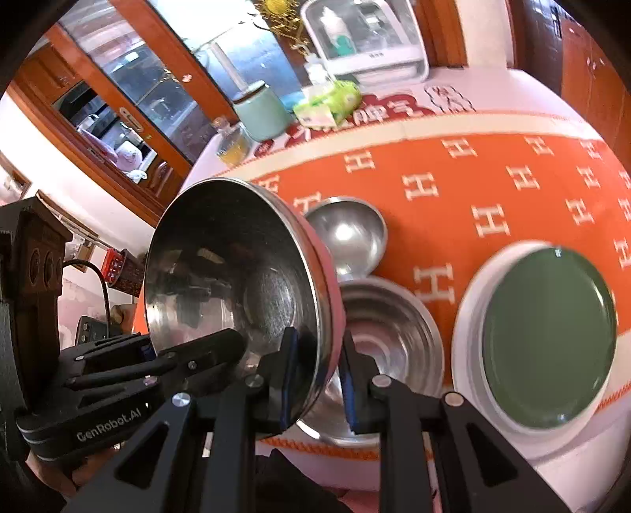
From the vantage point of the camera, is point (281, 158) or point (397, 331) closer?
point (397, 331)

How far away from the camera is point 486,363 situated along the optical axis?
0.160 metres

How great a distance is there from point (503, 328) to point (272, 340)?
0.196 m

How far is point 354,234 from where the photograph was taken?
0.843ft

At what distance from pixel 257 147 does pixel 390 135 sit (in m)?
0.324

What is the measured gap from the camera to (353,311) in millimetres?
225

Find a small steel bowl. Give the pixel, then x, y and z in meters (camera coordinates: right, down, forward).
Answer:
(347, 233), at (0.034, -0.043, 0.262)

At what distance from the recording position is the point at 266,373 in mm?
86

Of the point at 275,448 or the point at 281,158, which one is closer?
the point at 275,448

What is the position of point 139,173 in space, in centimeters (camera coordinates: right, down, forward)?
(-101.3, -56.4, 101.9)

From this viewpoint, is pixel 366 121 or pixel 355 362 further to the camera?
pixel 366 121

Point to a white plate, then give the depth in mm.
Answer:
(469, 315), 194 mm

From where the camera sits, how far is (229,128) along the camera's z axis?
0.664m

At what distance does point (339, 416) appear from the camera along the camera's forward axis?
0.190 m

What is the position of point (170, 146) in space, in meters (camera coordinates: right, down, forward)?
(-0.624, -0.533, 0.788)

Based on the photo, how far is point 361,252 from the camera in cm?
24.6

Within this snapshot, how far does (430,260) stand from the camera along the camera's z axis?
25.1cm

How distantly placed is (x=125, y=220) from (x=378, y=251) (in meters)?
1.583

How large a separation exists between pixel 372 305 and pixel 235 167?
48.2 centimetres

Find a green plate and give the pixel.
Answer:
[548, 339]
